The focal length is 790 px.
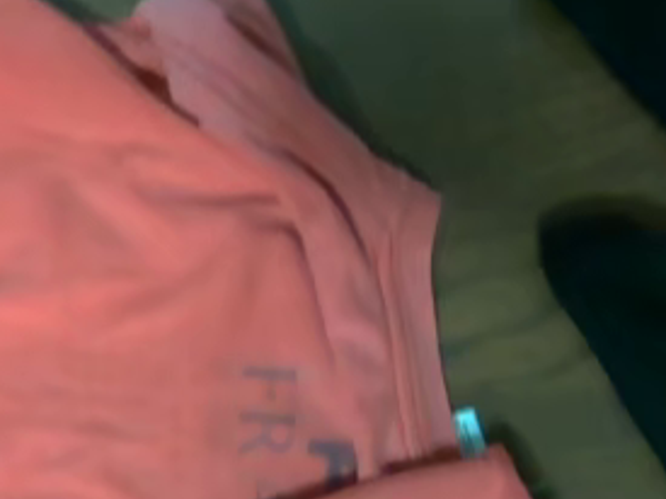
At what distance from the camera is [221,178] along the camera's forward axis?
1.147 ft

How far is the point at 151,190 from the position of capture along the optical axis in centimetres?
34.7

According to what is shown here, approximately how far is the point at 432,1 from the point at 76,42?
0.164m

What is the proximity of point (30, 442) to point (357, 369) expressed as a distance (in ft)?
0.469

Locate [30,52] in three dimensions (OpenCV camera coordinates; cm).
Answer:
(-14.3, -9.4, 36.0)

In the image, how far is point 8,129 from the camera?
0.351 m

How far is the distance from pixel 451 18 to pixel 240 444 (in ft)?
0.690

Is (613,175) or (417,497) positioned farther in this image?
(613,175)

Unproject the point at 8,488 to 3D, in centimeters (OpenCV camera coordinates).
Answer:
(-13.8, 10.2, 31.2)

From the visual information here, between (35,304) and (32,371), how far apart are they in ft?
0.099

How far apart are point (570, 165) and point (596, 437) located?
0.113m

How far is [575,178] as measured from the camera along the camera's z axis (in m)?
0.357

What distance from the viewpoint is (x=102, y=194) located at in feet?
1.132

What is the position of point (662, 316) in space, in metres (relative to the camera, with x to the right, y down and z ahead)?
(0.125, 0.027, 0.330)

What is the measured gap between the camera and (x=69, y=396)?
32.3 cm

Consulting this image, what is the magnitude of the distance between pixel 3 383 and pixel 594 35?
0.296m

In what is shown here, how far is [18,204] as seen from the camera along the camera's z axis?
34.2 cm

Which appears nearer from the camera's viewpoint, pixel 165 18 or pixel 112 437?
pixel 112 437

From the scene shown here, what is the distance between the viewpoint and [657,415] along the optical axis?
32.9 centimetres

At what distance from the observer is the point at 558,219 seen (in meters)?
0.352
